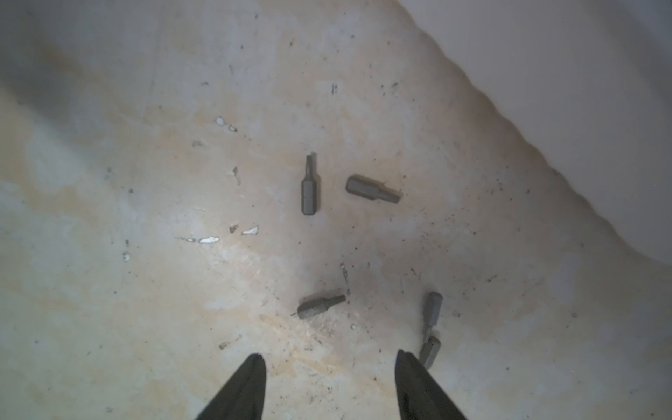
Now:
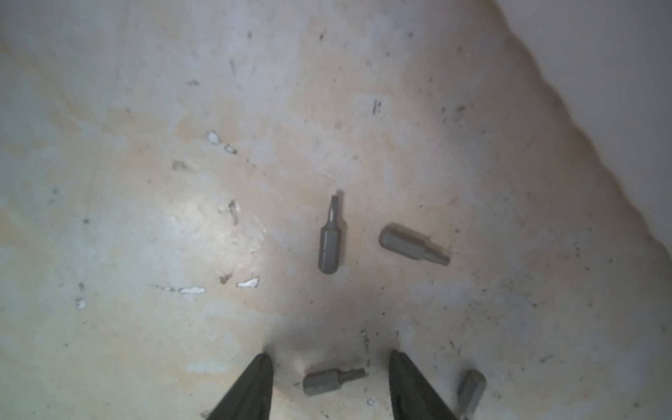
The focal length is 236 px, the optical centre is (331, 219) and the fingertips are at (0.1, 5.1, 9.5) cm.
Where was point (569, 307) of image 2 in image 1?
[502, 232]
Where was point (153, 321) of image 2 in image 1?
[180, 267]
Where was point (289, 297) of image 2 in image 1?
[282, 240]
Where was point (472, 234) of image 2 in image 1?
[416, 178]
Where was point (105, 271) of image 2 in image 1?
[145, 229]
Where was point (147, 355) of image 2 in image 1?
[176, 296]
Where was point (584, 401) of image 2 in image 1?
[529, 315]
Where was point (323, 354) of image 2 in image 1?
[312, 286]
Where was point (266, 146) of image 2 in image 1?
[257, 124]
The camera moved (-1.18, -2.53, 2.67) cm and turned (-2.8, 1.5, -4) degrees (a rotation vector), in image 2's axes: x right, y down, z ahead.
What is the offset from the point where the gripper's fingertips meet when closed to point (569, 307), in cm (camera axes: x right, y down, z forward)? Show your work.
In image 1: (502, 232)
Lens distortion: small
Without the rotation = (502, 232) rotated by (2.8, -1.5, 4) degrees = (491, 232)
Shift in x = 491 − 569 = -78 px
Pixels from centre = 491 − 331 = 160 px
Depth = (focal length × move right − pixels from centre × move ahead) ÷ shift = (236 × (-1.18) − 160 × 2.67) ÷ (-78) = (-278.48 − 427.2) ÷ (-78) = -705.68 ÷ (-78) = 9.0 cm
Right of the camera ≈ 9.1 cm
Down from the camera ≈ 3.1 cm
Offset = (right, down, depth) − fingertips = (9.1, 3.1, 9.0) − (0.1, 5.1, 9.5) = (9.0, -2.0, -0.5) cm
Between the fingers? no
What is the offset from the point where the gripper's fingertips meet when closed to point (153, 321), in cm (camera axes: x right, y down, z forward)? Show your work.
In image 1: (180, 267)
Lens distortion: small
Without the rotation = (180, 267) rotated by (2.8, -1.5, 4) degrees = (170, 245)
Shift in y = 245 − 321 = -76 px
Pixels from centre = 245 − 219 = 26 px
Depth = (focal length × move down − pixels from centre × move ahead) ÷ shift = (236 × (-2.53) − 26 × 2.67) ÷ (-76) = (-597.08 − 69.42) ÷ (-76) = -666.5 ÷ (-76) = 8.8 cm
Right of the camera ≈ -6.6 cm
Down from the camera ≈ 3.5 cm
Offset = (right, down, depth) − fingertips = (-6.6, 3.5, 8.8) − (0.1, 5.1, 9.5) = (-6.7, -1.6, -0.7) cm
Between the fingers? no
